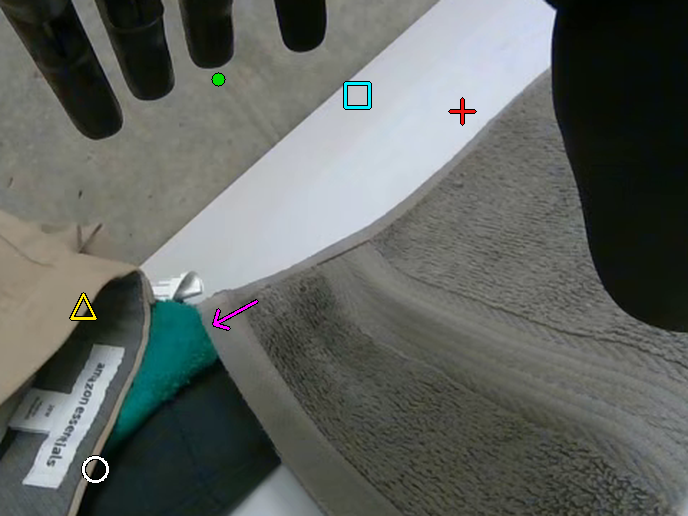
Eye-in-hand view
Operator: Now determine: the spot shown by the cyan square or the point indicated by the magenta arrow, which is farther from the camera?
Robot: The spot shown by the cyan square.
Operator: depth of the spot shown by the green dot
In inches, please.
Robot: 24.5 inches.
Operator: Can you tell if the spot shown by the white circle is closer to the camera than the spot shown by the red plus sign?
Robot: Yes.
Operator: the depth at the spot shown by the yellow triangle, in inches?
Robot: 9.7 inches.
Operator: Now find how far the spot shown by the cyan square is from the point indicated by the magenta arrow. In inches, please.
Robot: 16.7 inches.
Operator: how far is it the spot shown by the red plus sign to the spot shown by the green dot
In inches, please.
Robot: 12.2 inches.
